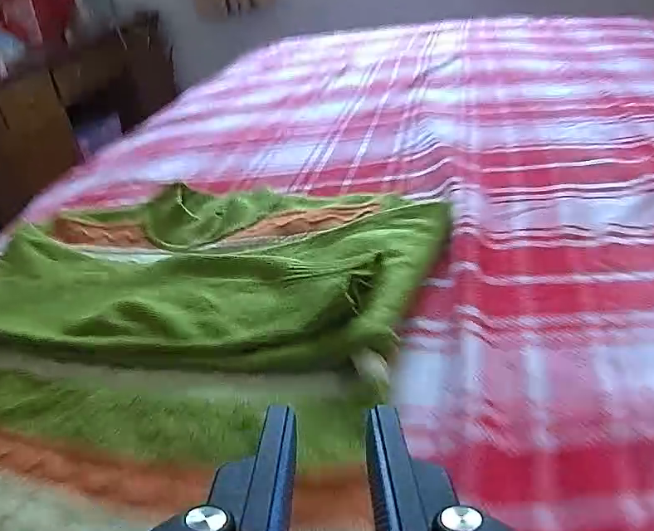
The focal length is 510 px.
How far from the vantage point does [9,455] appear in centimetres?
26.2

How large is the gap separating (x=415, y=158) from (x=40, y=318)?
379mm

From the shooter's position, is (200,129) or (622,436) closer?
(622,436)

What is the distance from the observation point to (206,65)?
2394 millimetres

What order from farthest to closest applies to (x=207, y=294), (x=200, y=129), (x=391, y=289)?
(x=200, y=129), (x=207, y=294), (x=391, y=289)

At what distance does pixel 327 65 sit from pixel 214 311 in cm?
80.9

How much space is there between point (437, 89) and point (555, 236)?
1.410ft

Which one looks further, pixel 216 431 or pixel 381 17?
pixel 381 17

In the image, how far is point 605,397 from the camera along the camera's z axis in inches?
8.63

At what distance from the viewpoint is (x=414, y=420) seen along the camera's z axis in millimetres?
239

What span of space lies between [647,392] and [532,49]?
83.5 cm

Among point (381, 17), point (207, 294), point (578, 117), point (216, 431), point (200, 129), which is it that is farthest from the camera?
point (381, 17)

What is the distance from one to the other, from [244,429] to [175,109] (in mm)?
848

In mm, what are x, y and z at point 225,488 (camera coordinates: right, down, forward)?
(-19, 41, 87)

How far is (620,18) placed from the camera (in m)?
1.090

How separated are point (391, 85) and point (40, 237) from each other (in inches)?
21.58

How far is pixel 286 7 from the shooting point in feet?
7.065

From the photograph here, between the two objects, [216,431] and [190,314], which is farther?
[190,314]

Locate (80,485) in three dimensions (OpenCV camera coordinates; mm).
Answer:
(-136, 120, 238)

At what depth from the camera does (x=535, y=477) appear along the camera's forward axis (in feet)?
0.640

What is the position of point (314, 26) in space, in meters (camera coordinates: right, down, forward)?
(-0.054, -1.109, 2.177)

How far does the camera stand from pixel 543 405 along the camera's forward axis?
0.743 ft

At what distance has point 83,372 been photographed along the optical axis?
0.313m
